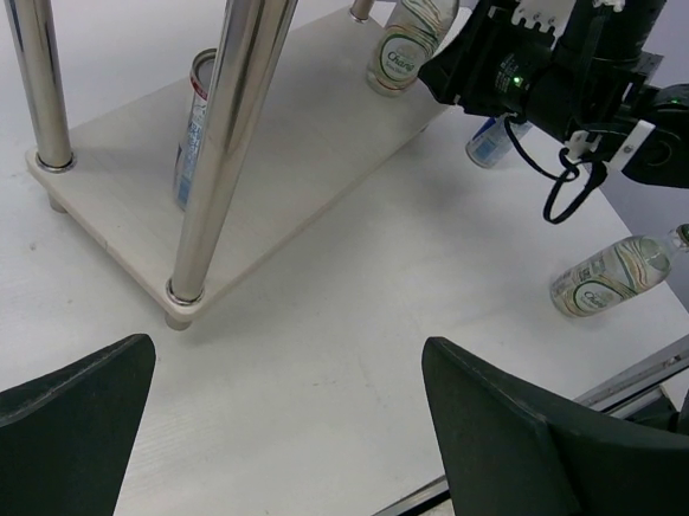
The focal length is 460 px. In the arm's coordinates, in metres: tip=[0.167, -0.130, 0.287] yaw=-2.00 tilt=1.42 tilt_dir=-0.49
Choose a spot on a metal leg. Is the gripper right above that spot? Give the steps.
Metal leg: at (30, 17)
Going straight down, the gripper lands at: (186, 471)
Gap right in the image: about -0.142 m
Gap up in the image: about 0.210 m
Image right, in the arm's axes = (cos(yaw), sin(yaw)) = (cos(-2.00), sin(-2.00)) = (-0.416, -0.909)
Image up, in the arm's axes = (-sin(yaw), cos(yaw)) = (0.909, -0.416)
Move = gap right * image right + gap up * image up = -0.142 * (-0.416, -0.909) + 0.210 * (0.909, -0.416) = (0.250, 0.042) m
Target = tip + move = (0.167, -0.130) + (0.250, 0.042) = (0.417, -0.088) m
Distance to move = sqrt(0.250^2 + 0.042^2) = 0.254 m
Lined up (within 0.02 m)? 0.254 >= 0.02, so no
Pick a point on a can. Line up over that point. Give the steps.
Can: at (204, 64)
Going straight down, the gripper lands at: (186, 471)
Gap right in the image: about -0.043 m (measured in the arm's xy plane; from this camera angle, the point appears right of the landing spot)
Gap up in the image: about 0.220 m
Image right, in the arm's axes = (cos(yaw), sin(yaw)) = (cos(-2.00), sin(-2.00)) = (-0.416, -0.909)
Image up, in the arm's axes = (-sin(yaw), cos(yaw)) = (0.909, -0.416)
Move = gap right * image right + gap up * image up = -0.043 * (-0.416, -0.909) + 0.220 * (0.909, -0.416) = (0.218, -0.052) m
Target = tip + move = (0.167, -0.130) + (0.218, -0.052) = (0.385, -0.182) m
Distance to move = sqrt(0.218^2 + (-0.052)^2) = 0.224 m
Lined up to begin with (within 0.02 m)? 0.224 >= 0.02, so no
